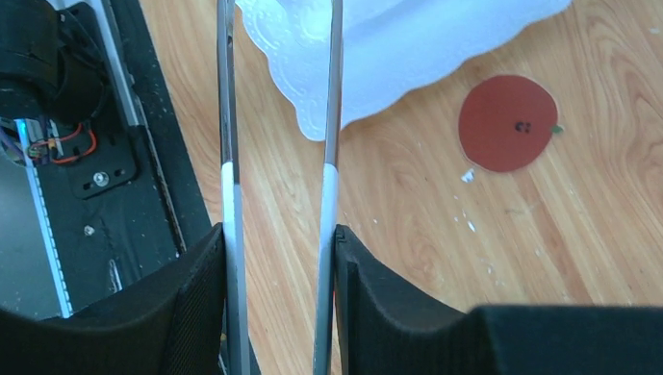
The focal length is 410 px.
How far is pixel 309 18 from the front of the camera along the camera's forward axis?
14.63 inches

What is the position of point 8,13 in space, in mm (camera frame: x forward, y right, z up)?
(265, -224, 120)

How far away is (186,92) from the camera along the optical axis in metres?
0.391

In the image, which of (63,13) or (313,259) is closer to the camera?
(313,259)

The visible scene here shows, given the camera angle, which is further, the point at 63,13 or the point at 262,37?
the point at 63,13

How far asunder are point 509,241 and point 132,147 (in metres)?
0.348

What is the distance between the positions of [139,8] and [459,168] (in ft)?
1.168

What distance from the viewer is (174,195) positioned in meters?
0.388

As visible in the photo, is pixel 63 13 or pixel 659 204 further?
pixel 63 13

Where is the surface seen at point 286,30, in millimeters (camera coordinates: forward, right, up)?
(370, -41, 143)

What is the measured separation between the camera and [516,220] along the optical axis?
350 mm

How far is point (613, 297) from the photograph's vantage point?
0.337m

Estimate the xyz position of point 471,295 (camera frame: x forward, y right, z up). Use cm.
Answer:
(34.6, 11.3, -8.8)

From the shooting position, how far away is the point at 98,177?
37.9 cm

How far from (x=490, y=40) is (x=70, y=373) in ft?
1.218

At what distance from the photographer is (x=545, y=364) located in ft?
0.108

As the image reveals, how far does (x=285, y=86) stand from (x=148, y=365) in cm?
32.1

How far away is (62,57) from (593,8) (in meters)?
0.453

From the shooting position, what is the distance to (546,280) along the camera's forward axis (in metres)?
0.342

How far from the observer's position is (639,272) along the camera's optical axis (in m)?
0.337

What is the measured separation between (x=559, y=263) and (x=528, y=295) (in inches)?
1.38
